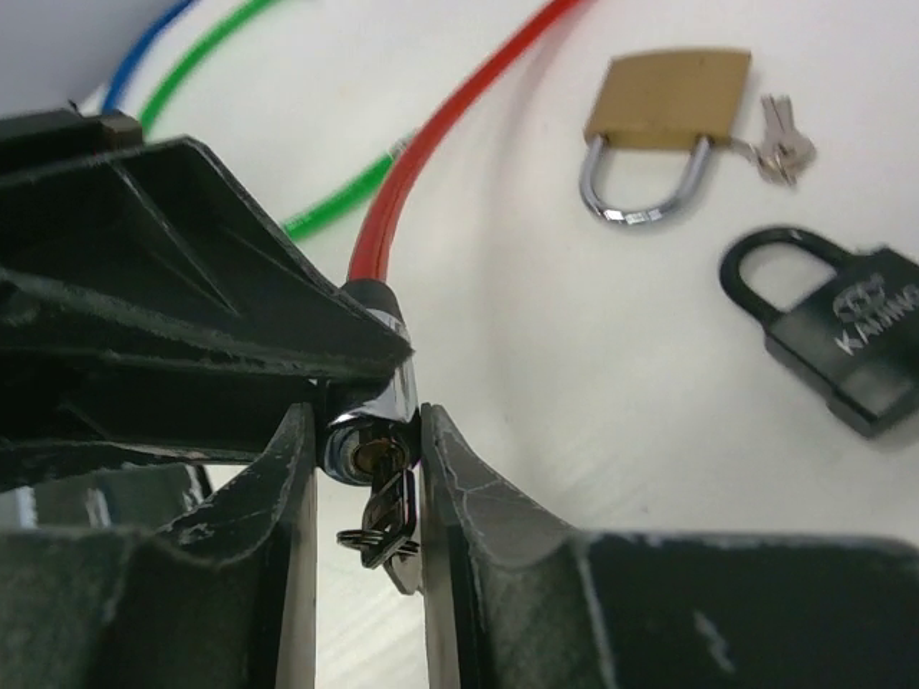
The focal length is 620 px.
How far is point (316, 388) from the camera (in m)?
0.14
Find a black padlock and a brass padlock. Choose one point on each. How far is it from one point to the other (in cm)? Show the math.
Black padlock: at (883, 336), depth ≈ 20.8 cm
Brass padlock: at (668, 101), depth ≈ 29.9 cm
Gap across the image ≈ 12.0 cm
Depth gap = 29.9 - 20.8 = 9.1 cm
Distance = sqrt(gap across the image^2 + depth gap^2) = sqrt(12.0^2 + 9.1^2) = 15.1 cm
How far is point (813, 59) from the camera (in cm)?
29.2
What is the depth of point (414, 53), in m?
0.43
